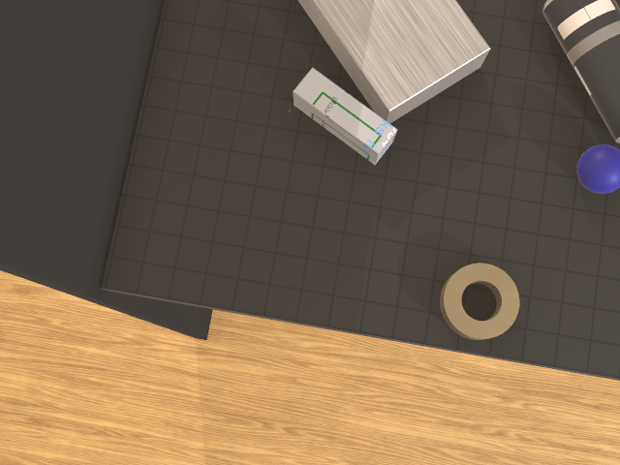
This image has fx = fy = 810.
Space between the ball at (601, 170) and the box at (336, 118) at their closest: 15.1cm
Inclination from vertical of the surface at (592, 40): 55 deg
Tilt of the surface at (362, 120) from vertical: 90 deg
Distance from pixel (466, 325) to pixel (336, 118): 19.4cm
